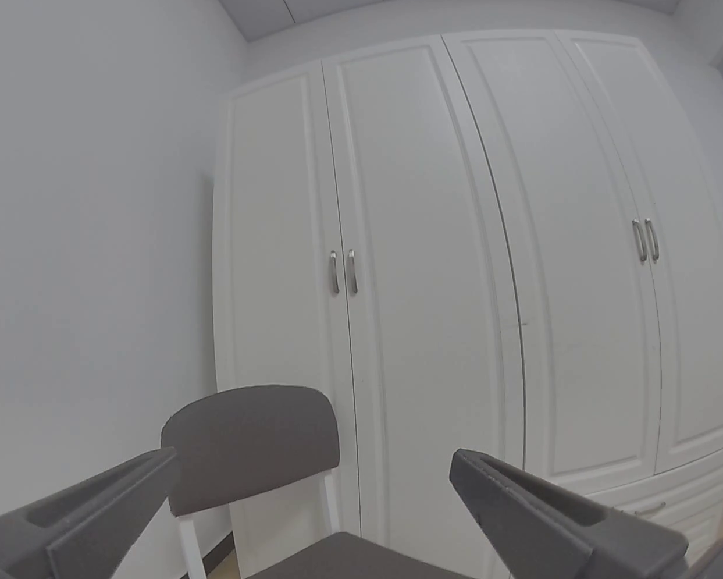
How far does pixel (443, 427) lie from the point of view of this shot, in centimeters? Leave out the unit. 66.0
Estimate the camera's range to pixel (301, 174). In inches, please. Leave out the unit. 32.0
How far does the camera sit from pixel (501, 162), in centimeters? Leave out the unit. 72.6
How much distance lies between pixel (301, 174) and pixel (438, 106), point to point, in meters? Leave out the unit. 0.429
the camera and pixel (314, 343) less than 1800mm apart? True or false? true
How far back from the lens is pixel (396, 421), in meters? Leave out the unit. 0.680
